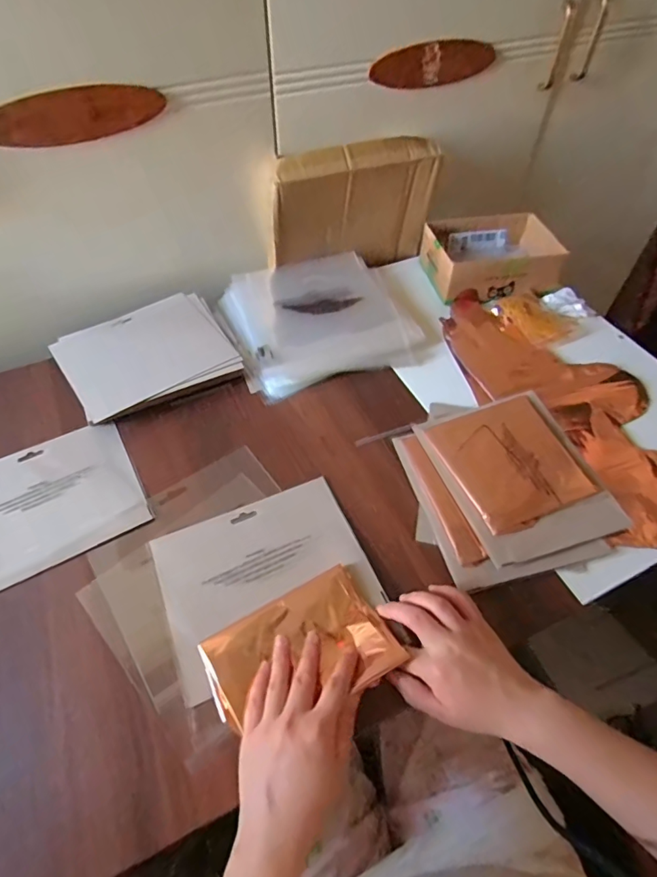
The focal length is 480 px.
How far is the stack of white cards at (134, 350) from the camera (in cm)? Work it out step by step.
Edge pixels: (70, 387), (223, 330)
Actual size ≈ 21.3 cm
Size in the image = √((223 - 70)² + (387 - 330)²) = 163 px
Distance from the camera = focal length · actual size / size in the image = 480 · 21.3 / 163 = 62.7 cm
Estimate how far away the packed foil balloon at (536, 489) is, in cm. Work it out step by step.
Edge pixels: (415, 428), (629, 526)
Actual size ≈ 26.1 cm
Size in the image = √((629 - 415)² + (526 - 428)²) = 235 px
Distance from the camera = focal length · actual size / size in the image = 480 · 26.1 / 235 = 53.3 cm
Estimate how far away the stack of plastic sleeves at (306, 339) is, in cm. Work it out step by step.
Edge pixels: (248, 384), (422, 330)
Actual size ≈ 25.8 cm
Size in the image = √((422 - 248)² + (384 - 330)²) = 182 px
Distance from the camera = focal length · actual size / size in the image = 480 · 25.8 / 182 = 68.0 cm
